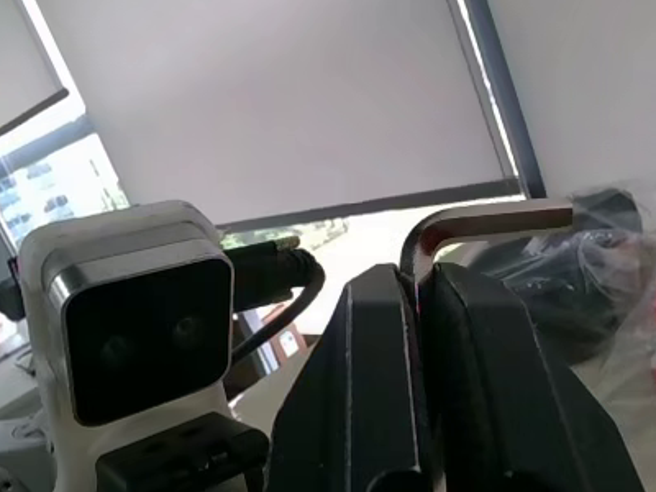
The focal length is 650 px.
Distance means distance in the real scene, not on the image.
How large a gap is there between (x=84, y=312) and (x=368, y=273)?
76 millimetres

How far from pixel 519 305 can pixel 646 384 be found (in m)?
0.436

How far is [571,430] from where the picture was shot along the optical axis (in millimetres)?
63

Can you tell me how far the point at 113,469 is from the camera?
0.154 m

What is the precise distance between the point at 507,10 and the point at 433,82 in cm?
15.4

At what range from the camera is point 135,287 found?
0.145 meters

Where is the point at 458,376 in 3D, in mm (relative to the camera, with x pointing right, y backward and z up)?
(14, -71, -14)

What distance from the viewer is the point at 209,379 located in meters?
0.170

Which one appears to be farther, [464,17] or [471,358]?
[464,17]

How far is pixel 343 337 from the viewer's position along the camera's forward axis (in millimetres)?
74

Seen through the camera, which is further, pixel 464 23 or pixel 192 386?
pixel 464 23

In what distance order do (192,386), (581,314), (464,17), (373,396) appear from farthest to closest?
1. (464,17)
2. (581,314)
3. (192,386)
4. (373,396)

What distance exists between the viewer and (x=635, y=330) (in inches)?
20.24

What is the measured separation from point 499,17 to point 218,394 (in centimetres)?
83.0

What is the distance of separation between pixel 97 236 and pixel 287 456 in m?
0.102

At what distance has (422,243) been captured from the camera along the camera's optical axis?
0.098 m

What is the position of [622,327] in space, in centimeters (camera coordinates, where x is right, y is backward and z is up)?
(24.5, -53.5, -6.8)

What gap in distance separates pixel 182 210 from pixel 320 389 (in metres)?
0.102

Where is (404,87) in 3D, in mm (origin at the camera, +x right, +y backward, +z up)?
(120, -1017, 247)

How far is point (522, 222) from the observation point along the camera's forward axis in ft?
0.340

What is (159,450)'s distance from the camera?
159mm

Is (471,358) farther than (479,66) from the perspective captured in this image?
No

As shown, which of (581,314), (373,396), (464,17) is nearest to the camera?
(373,396)
